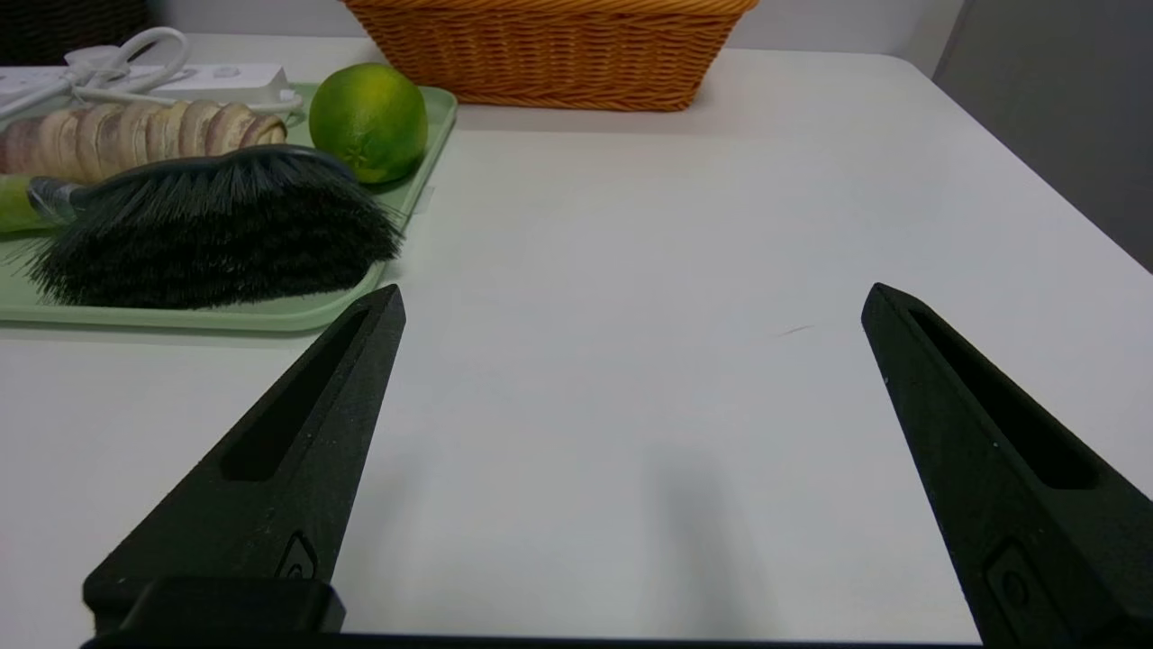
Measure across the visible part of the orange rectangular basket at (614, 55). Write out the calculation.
True size ~ 23.9 cm
Edge pixels: (385, 55), (715, 55)
Size in pixels = 715 - 385 = 330 px
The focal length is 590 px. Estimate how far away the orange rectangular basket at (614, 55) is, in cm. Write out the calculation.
Depth = focal length * true size / size in pixels = 590 * 23.9 / 330 = 42.7 cm
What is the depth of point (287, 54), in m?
0.51
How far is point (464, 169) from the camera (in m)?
0.36
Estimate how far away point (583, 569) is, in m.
0.18
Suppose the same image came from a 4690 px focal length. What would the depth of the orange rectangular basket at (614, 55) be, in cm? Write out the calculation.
Depth = focal length * true size / size in pixels = 4690 * 23.9 / 330 = 339.7 cm
